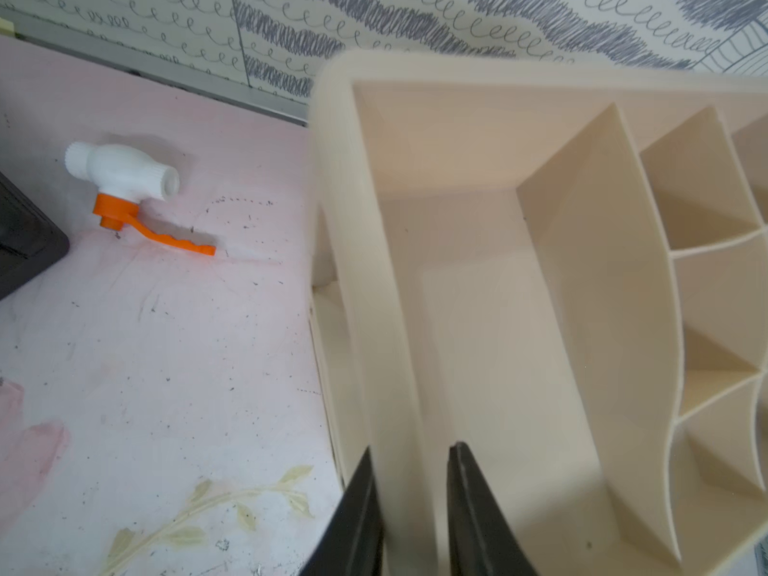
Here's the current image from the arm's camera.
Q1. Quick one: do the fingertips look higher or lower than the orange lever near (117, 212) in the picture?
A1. The fingertips are lower in the picture.

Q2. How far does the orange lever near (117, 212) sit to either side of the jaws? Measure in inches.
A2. 9.9 inches to the left, roughly.

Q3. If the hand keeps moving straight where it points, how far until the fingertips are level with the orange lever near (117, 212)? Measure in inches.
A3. It's 8.0 inches.

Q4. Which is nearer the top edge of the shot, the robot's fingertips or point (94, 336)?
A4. Point (94, 336) is closer to the top edge than the robot's fingertips.

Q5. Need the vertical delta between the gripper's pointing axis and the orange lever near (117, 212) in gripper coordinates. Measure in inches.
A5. 0.5 inches up in the tool frame.

